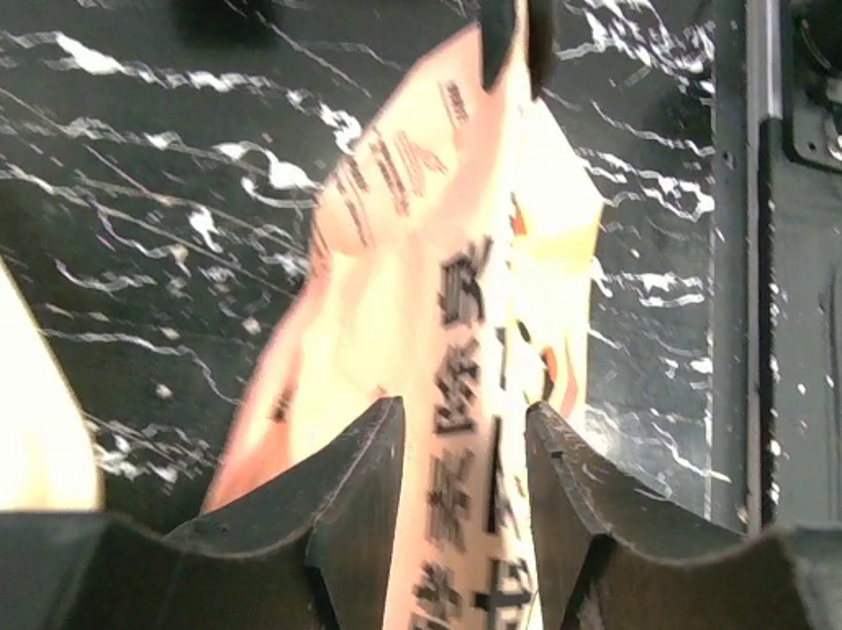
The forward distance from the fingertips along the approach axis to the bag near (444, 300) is 1.8 in.
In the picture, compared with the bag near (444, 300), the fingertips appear lower.
